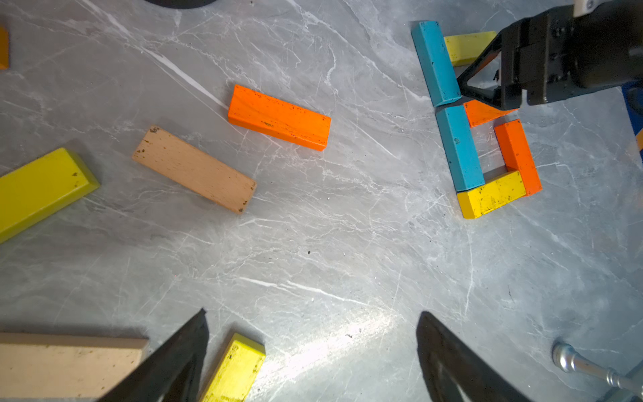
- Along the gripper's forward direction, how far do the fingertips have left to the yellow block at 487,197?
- 16.4 centimeters
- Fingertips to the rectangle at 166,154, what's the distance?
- 15.8 centimeters
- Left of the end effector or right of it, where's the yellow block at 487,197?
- Right
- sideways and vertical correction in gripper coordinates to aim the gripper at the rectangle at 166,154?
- 11.3 centimeters left, then 3.8 centimeters up
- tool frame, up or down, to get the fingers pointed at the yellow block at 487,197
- Down
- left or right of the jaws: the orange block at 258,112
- Left
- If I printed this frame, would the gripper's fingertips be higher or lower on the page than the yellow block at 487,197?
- Lower
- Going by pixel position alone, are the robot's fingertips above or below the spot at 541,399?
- Above
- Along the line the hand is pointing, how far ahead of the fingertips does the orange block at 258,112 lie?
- 14.1 centimeters
